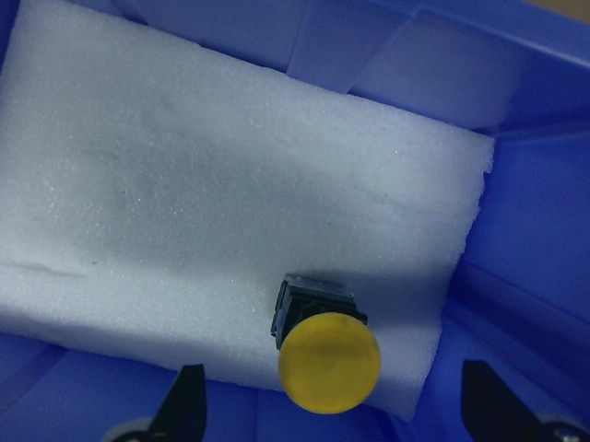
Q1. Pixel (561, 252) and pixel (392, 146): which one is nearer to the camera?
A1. Pixel (561, 252)

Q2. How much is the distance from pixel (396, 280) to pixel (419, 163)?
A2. 6.5 centimeters

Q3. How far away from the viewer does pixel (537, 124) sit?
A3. 19.2 centimeters

